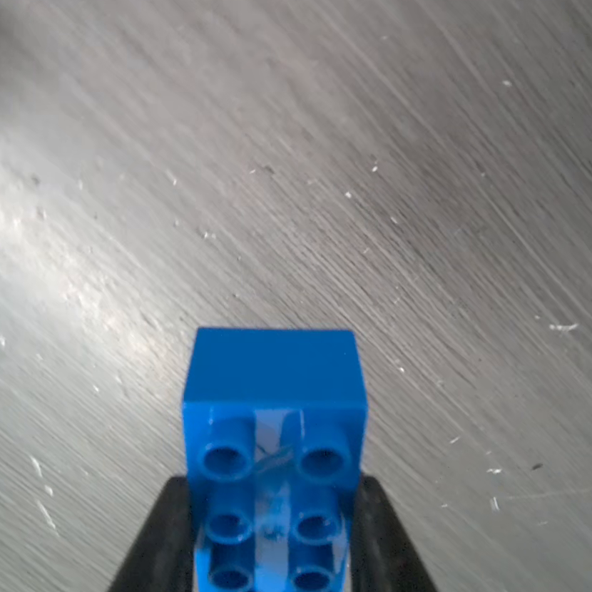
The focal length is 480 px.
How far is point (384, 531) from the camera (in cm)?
7.6
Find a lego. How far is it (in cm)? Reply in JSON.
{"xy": [274, 403], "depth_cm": 8.3}
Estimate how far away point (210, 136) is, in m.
0.19
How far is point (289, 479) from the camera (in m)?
0.09
